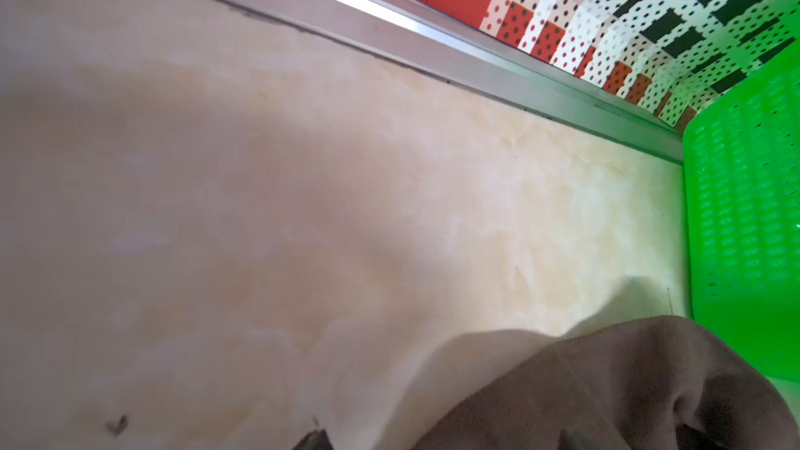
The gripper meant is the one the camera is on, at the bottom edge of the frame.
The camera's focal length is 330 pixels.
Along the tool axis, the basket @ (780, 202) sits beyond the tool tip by 5 inches.
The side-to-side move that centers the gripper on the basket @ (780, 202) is 8 inches to the right.
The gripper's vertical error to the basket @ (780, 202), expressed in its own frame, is 1 inch up.
